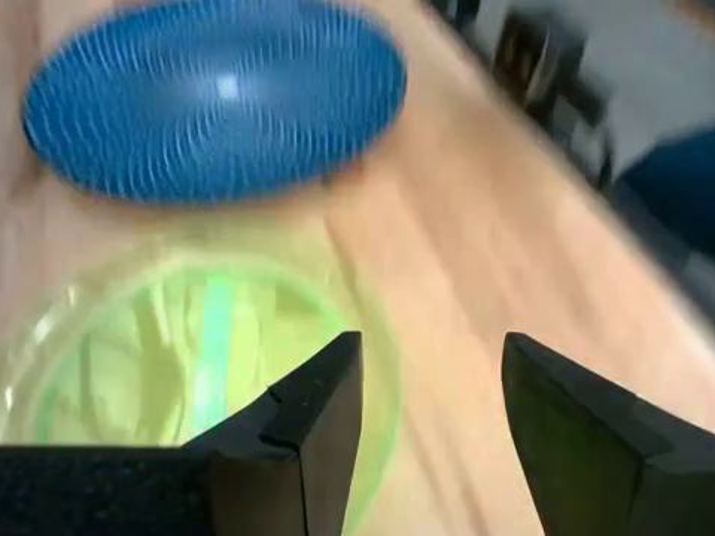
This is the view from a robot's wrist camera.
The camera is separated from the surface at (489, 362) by 8.1 in.
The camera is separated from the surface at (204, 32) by 13.1 in.
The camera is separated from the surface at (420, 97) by 12.6 in.
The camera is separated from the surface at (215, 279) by 9.2 in.
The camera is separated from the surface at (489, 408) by 7.6 in.
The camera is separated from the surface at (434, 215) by 10.1 in.
